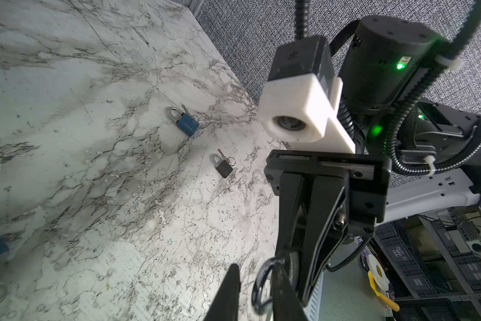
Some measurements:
Prompt: On which side, left or right, of the fingers is the small black padlock near [224, 167]?
Response: left

Prompt: How much further along its pointing direction must the tool tip go to reach the level of the small black padlock near [224, 167] in cm? Roughly is fine. Leave out the unit.
Response: 29

Prompt: Figure out the distance from the fingertips to the shackle near [257, 286]. Answer in cm. Roughly is fine. Leave out the unit.
Response: 2

